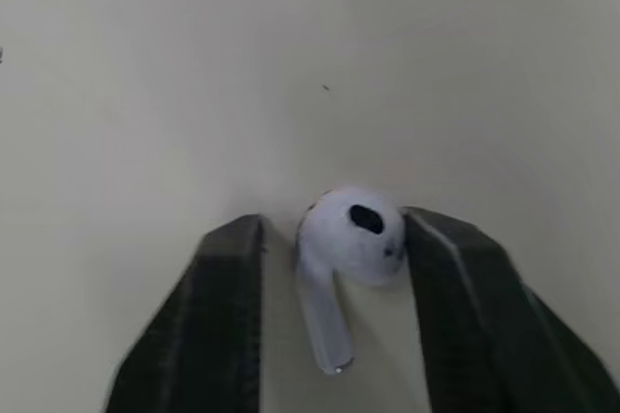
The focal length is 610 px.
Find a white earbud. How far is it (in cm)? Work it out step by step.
Location: (350, 235)
Opposite edges: (308, 328), (376, 194)
Size in pixels = sqrt((376 - 308)^2 + (328 - 194)^2) = 150 px
Actual size: about 2.5 cm
Distance = focal length * actual size / size in pixels = 610 * 2.5 / 150 = 10.2 cm
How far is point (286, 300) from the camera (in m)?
0.101
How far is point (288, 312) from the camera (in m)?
0.101
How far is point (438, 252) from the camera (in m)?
0.081
